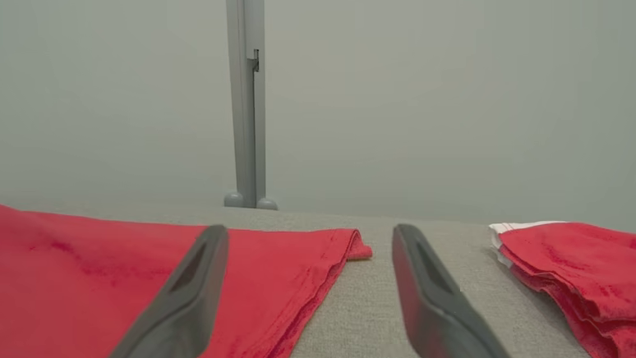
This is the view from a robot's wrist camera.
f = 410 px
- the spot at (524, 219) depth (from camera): 71.5 centimetres
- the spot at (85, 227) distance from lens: 31.7 centimetres
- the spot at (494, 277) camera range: 33.5 centimetres
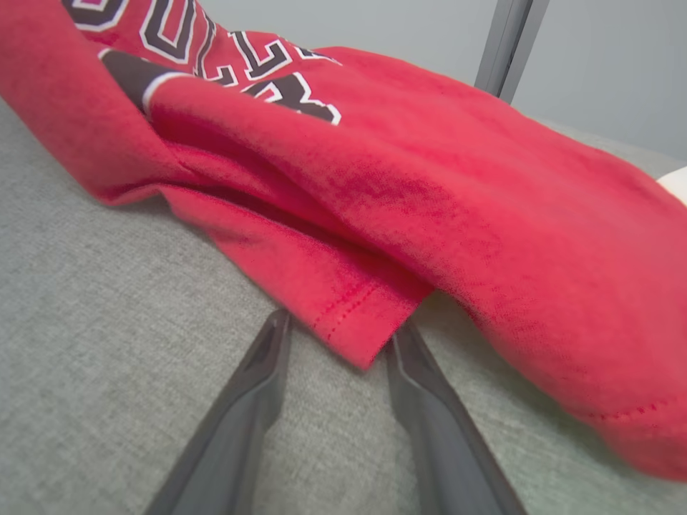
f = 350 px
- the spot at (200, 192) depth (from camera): 12.4 centimetres
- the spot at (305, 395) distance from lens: 8.1 centimetres
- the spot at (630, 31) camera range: 41.2 centimetres
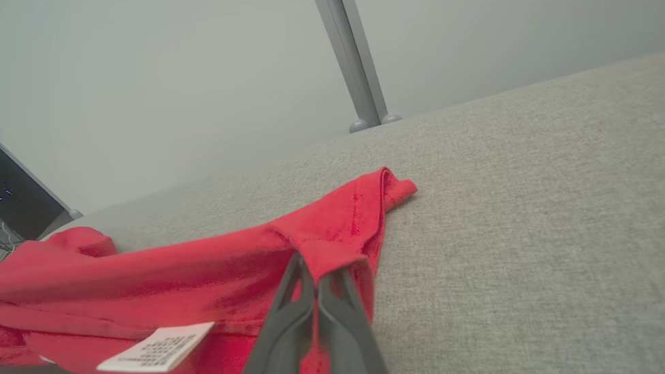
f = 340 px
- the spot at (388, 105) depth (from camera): 63.2 centimetres
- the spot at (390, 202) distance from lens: 20.7 centimetres
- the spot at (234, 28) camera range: 61.1 centimetres
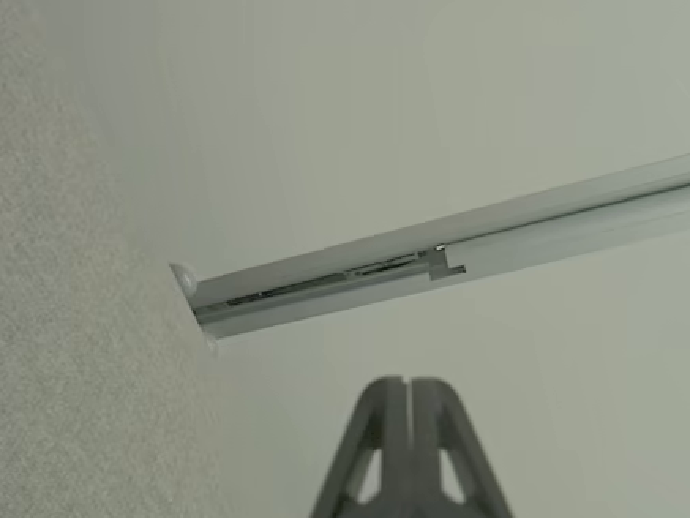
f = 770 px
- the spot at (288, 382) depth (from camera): 80.3 centimetres
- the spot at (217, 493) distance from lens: 38.6 centimetres
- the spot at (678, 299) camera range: 73.3 centimetres
